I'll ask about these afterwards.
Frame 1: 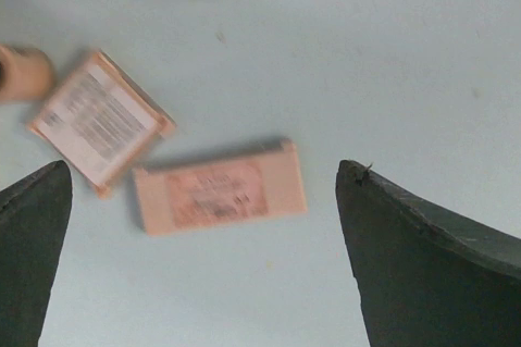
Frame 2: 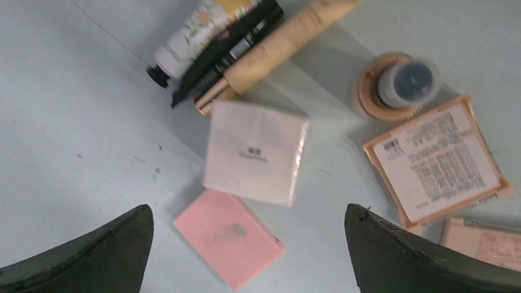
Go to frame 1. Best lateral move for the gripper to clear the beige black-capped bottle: right.
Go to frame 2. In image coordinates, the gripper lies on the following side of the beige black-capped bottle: left.
